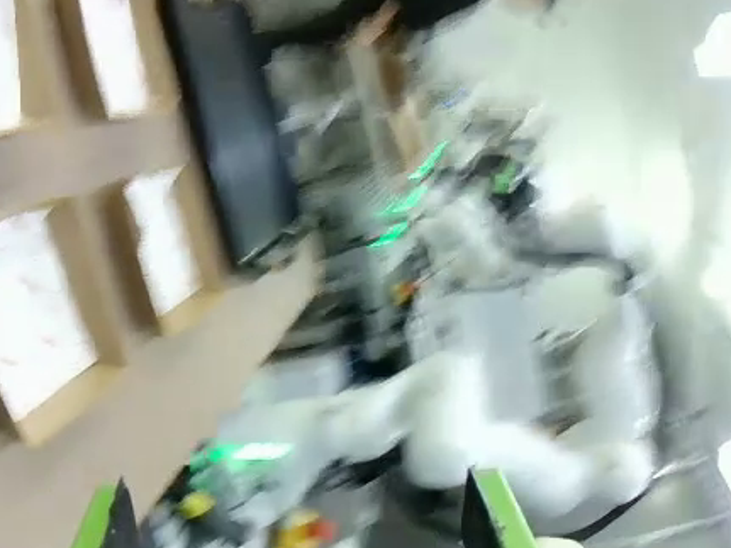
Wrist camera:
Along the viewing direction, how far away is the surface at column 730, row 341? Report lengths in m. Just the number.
3.15
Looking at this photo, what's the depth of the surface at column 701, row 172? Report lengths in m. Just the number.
3.22
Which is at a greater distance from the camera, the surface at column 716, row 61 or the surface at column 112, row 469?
surface at column 716, row 61
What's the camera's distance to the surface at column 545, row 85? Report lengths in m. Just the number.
4.19
